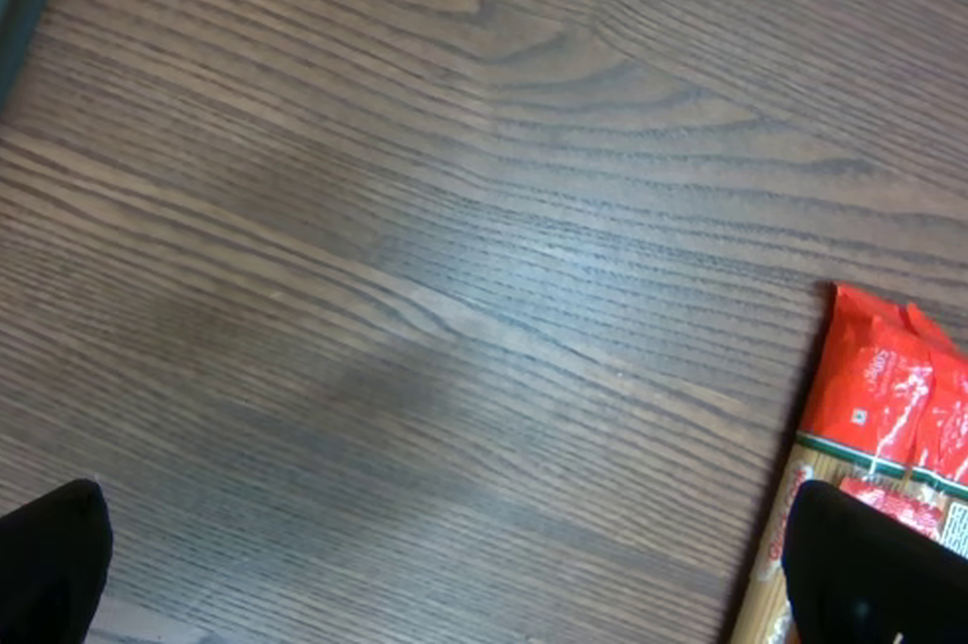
Query: Advance the TCP 7 cm along its approach direction: would it remain short of the pasta packet at column 909, row 407? Return a boolean.
Result: True
Query: How far laterally do the gripper fingers have to travel to be aligned with the pasta packet at column 909, row 407 in cm? Leave out the unit. Count left as positive.
Result: -18.6
